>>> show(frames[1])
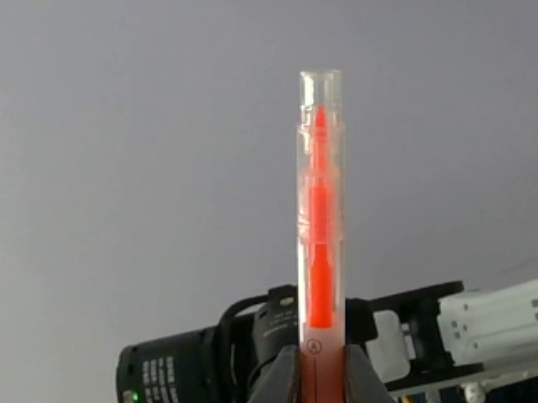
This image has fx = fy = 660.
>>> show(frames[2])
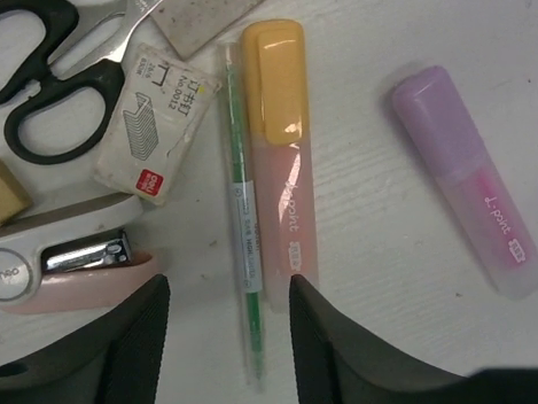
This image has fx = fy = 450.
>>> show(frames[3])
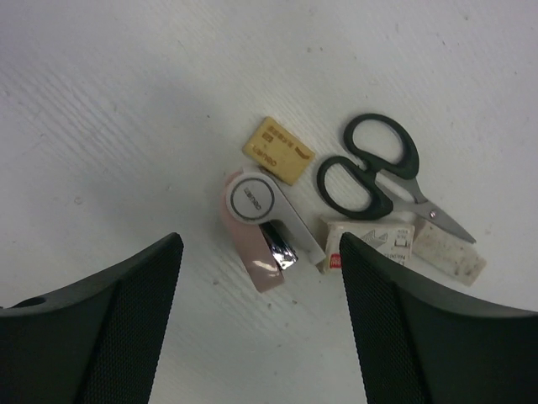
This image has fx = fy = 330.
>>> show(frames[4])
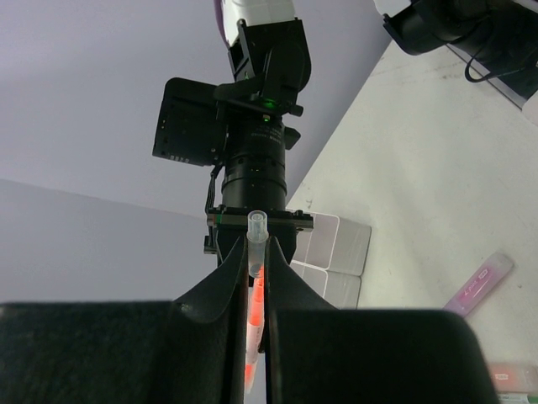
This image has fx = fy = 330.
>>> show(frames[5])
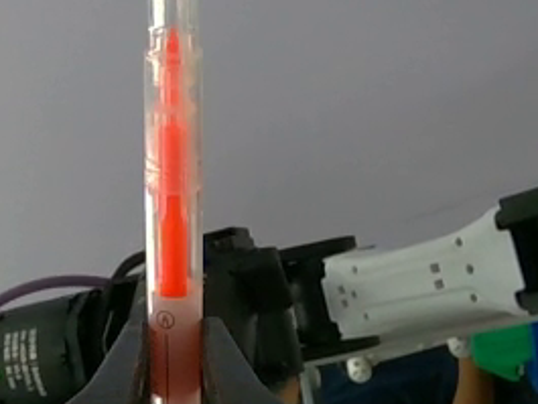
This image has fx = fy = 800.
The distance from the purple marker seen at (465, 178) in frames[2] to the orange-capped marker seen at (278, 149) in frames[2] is 8.2 cm.
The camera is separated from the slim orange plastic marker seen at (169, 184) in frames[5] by 12.8 cm.
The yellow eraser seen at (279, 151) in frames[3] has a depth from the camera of 16.8 cm.
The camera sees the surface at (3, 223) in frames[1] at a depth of 81.5 cm.
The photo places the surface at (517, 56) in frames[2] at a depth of 20.0 cm.
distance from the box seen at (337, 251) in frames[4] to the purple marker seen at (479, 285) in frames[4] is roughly 22.6 cm
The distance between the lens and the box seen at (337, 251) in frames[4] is 55.5 cm.
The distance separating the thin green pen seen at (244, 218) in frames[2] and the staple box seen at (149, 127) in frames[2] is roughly 5.4 cm.
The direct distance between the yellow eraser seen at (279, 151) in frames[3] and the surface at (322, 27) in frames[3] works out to 6.9 cm.
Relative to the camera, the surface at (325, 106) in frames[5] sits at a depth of 72.3 cm.
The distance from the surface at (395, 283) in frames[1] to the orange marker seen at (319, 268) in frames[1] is 66.7 cm.
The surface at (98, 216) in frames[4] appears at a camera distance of 91.3 cm.
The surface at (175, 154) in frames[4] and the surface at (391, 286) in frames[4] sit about 38.9 cm from each other.
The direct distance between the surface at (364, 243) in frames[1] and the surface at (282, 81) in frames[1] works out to 20.7 cm.
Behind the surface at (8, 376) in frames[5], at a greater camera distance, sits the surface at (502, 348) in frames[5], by 78.6 cm.
